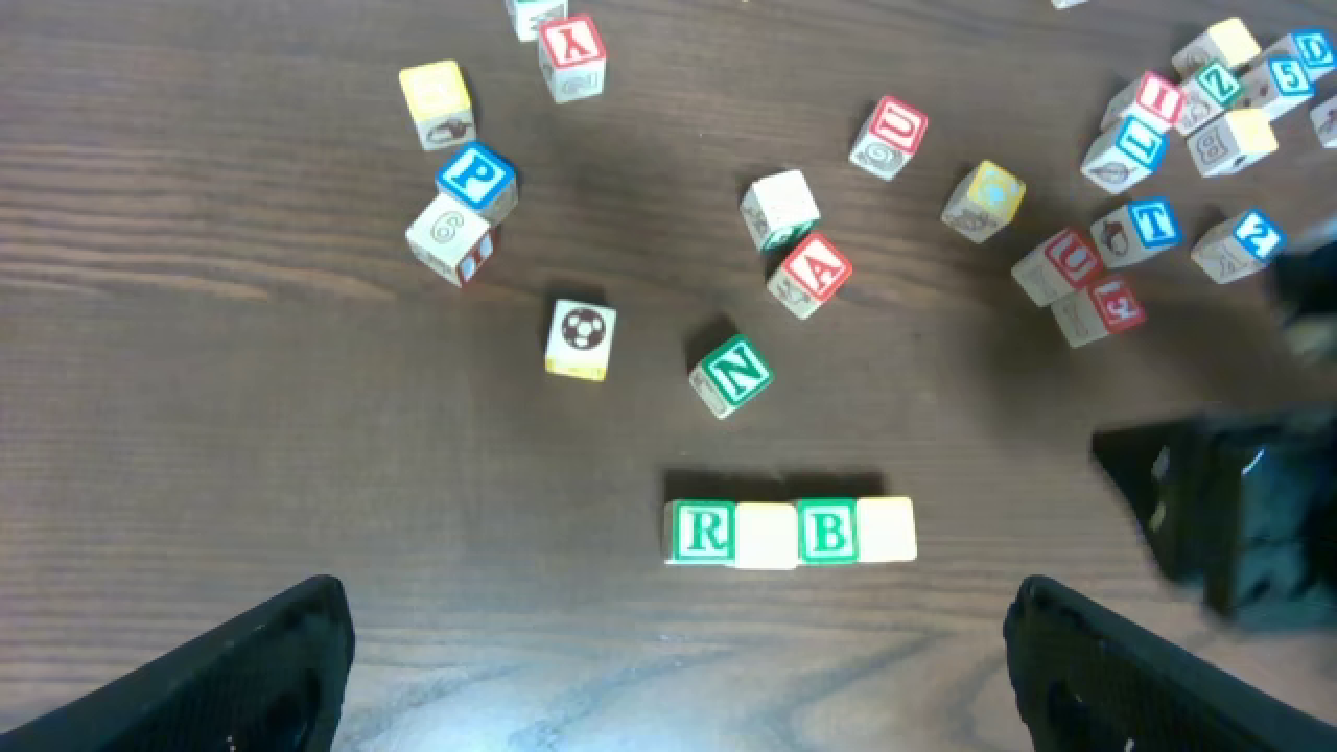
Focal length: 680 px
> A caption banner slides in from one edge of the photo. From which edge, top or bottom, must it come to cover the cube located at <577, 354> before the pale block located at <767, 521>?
top
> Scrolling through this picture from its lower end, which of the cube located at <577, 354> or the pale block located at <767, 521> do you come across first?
the pale block
